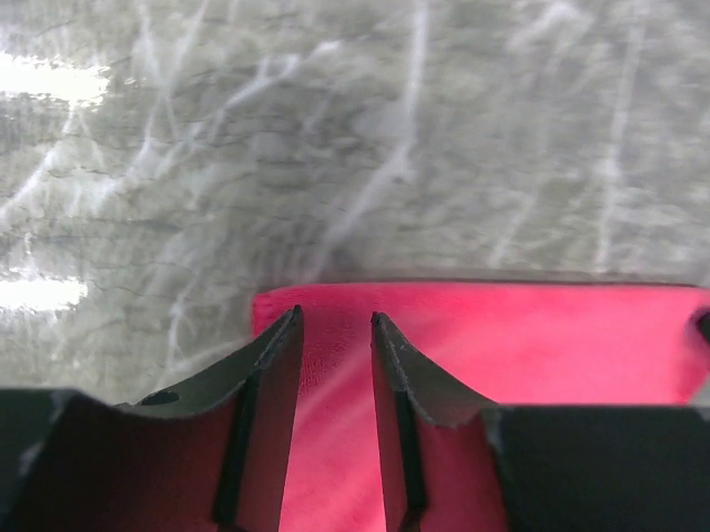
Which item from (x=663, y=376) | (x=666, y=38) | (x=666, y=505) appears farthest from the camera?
(x=663, y=376)

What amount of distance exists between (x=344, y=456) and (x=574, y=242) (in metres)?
0.148

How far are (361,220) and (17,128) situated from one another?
10.7 cm

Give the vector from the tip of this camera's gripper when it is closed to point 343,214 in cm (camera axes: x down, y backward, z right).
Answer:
(-3.8, -1.1, 0.2)

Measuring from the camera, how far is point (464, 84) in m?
0.163

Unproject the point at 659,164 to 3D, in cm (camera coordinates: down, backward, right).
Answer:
(-5.3, -21.6, 15.4)

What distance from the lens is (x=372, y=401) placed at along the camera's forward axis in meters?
0.184

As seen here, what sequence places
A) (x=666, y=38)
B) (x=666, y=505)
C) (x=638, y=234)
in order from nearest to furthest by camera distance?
1. (x=666, y=505)
2. (x=666, y=38)
3. (x=638, y=234)

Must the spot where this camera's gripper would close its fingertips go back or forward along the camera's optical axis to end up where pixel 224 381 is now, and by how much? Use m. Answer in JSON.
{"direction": "back", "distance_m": 0.065}

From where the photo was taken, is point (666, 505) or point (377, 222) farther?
point (377, 222)

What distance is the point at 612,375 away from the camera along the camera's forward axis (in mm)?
235

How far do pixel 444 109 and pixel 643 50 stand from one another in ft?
0.345

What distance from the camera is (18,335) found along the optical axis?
0.435ft

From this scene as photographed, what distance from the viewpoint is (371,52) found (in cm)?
14.6

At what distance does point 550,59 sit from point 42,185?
18.6cm

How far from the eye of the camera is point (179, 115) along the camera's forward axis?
5.15 inches

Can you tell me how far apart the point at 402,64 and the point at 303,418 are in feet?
0.456

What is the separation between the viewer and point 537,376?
0.214 meters

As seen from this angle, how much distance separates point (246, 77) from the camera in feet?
0.441

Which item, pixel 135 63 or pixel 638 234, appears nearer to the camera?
pixel 135 63

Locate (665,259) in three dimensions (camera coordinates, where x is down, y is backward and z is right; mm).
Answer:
(-5, -241, 175)

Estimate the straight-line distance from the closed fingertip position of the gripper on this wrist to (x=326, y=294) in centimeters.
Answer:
1.5

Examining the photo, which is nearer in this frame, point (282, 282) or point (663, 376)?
point (282, 282)

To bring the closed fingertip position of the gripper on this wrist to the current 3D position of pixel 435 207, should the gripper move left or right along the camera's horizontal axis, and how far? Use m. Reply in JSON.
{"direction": "right", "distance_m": 0.039}

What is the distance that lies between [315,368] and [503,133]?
0.121m

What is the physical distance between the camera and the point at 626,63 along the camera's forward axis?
0.619ft

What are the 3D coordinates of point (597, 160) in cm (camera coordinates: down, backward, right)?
(-5.0, -20.0, 11.3)
